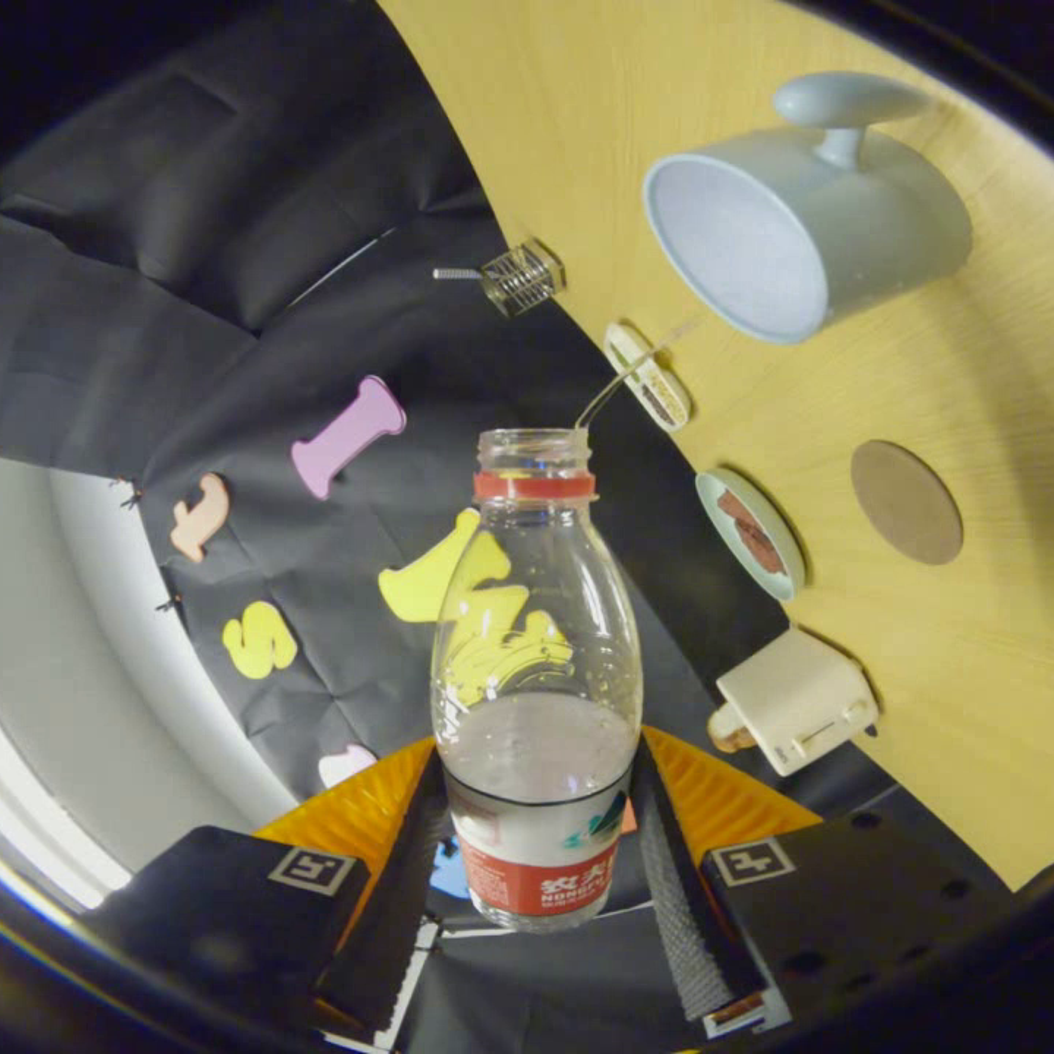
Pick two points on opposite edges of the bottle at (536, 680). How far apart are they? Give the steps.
Actual size ~ 5.1 cm
Edge pixels: (432, 680), (641, 680)
Size in the image = 641 - 432 = 209 px
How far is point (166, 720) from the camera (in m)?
1.514
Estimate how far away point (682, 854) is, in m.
0.071
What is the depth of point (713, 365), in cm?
36.5
